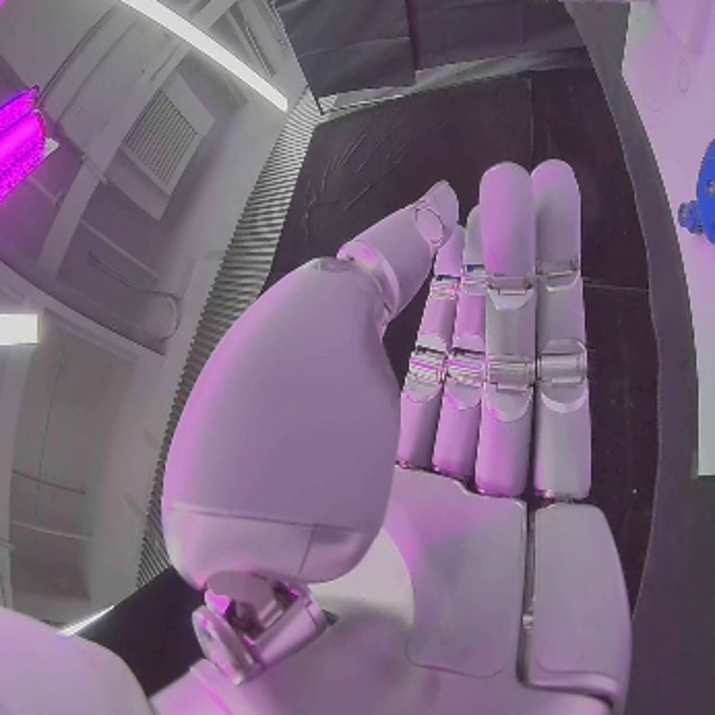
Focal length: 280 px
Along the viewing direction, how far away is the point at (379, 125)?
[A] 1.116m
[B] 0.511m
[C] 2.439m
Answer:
[A]
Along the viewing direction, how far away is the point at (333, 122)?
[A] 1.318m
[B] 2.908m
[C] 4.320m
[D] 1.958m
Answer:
[A]
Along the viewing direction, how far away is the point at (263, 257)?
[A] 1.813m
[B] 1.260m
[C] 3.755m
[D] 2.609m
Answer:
[B]
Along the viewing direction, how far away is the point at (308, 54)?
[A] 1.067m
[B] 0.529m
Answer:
[A]
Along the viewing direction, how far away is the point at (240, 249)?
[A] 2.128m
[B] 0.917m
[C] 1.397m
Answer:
[C]
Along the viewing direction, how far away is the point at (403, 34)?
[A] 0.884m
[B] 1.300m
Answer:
[A]
